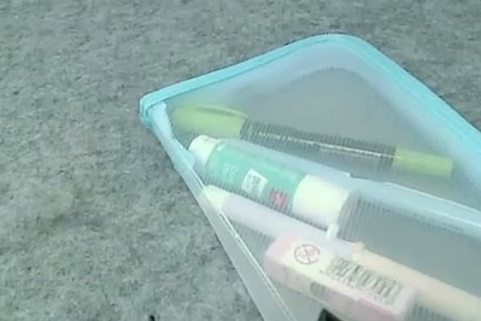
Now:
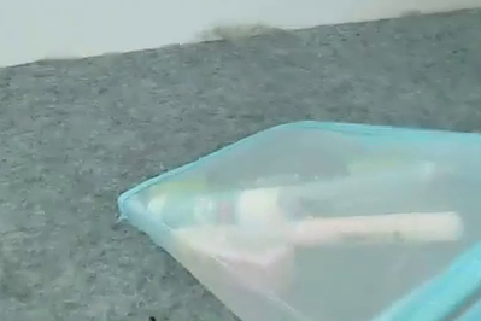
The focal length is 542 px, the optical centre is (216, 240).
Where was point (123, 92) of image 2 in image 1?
[208, 2]
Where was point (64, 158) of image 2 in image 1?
[142, 76]
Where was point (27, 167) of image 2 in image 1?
[101, 85]
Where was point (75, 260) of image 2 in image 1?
[152, 186]
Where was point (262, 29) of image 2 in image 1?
out of view
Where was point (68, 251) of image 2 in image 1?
[145, 177]
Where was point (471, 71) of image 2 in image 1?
out of view
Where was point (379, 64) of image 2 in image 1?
out of view
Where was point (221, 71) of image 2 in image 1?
out of view
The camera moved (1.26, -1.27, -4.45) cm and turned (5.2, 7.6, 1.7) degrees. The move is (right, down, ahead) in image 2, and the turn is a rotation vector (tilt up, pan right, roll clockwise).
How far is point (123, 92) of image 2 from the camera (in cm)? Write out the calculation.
Match in image 1: (208, 2)
Lens distortion: small
Corrected for the turn = (208, 2) rotated by (-5.2, -7.6, -1.7) degrees = (131, 58)
Parallax in y = 58 − 92 = -34 px
Pixels from centre = 58 − 240 = -182 px
Depth = (focal length × move down − pixels from centre × move ahead) ÷ parallax = (542 × (-1.27) − (-182) × (-4.45)) ÷ (-34) = (-688.34 − 809.9) ÷ (-34) = -1498.24 ÷ (-34) = 44.1 cm
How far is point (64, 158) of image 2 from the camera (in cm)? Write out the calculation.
Match in image 1: (142, 76)
Lens distortion: small
Corrected for the turn = (142, 76) rotated by (-5.2, -7.6, -1.7) degrees = (65, 128)
Parallax in y = 128 − 158 = -30 px
Pixels from centre = 128 − 240 = -112 px
Depth = (focal length × move down − pixels from centre × move ahead) ÷ parallax = (542 × (-1.27) − (-112) × (-4.45)) ÷ (-30) = (-688.34 − 498.4) ÷ (-30) = -1186.74 ÷ (-30) = 39.6 cm
